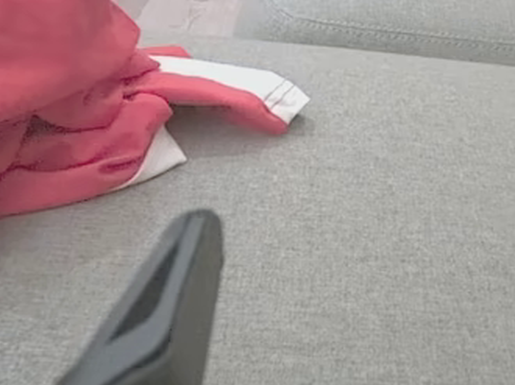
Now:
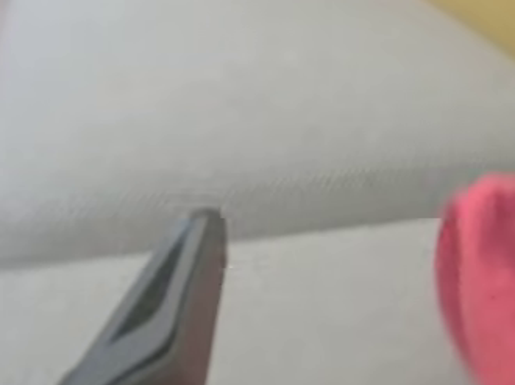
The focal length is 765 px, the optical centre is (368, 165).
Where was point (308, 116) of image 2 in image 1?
out of view
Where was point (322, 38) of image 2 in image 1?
out of view
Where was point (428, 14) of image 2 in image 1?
out of view
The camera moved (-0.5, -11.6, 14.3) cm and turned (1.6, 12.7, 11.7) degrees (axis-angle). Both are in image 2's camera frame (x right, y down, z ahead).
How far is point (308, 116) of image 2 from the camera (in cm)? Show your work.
Same point in image 1: out of view, so can't triangulate
Estimated depth ~ 64.5 cm
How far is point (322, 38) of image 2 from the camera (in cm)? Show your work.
Same point in image 1: out of view, so can't triangulate
Estimated depth ~ 80.2 cm
